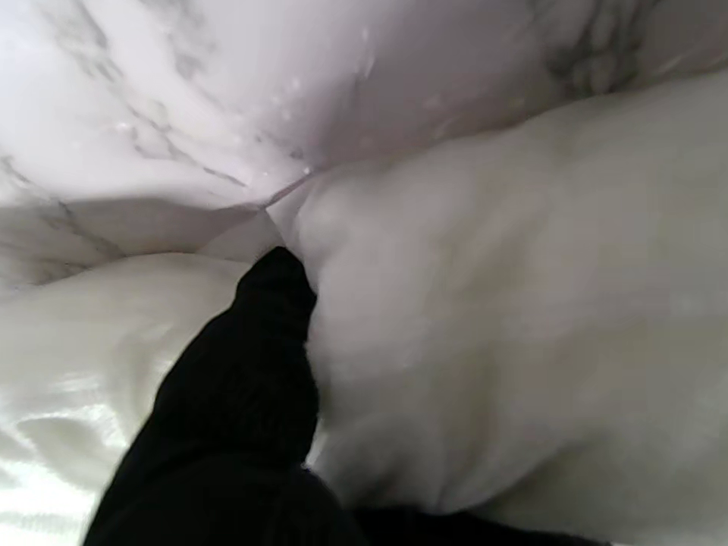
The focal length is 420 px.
Depth reading at the spot at pixel (236, 152)?
(A) 42 mm
(B) 9 mm
(C) 20 mm
(D) 90 mm
Answer: D
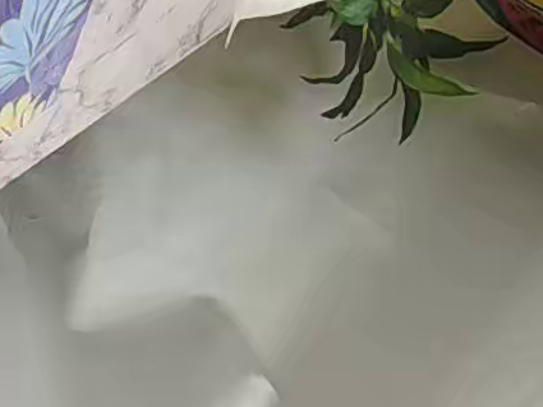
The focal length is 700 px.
Depth reading at the spot at pixel (327, 365)?
(A) 585 mm
(B) 880 mm
Answer: B
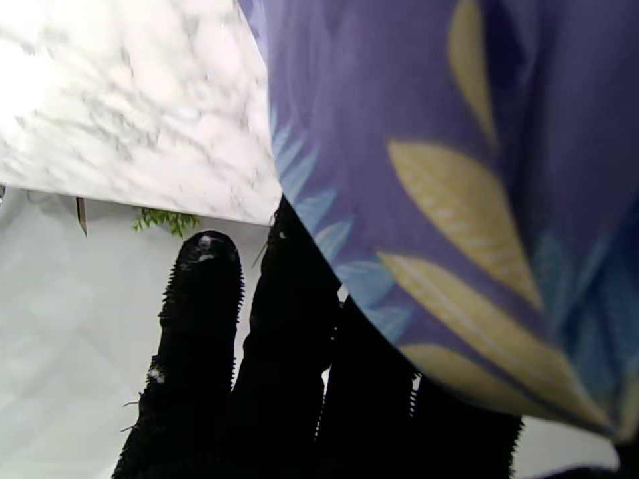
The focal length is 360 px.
Depth reading at the spot at pixel (68, 388)?
(A) 273 mm
(B) 823 mm
(C) 570 mm
(D) 394 mm
Answer: C
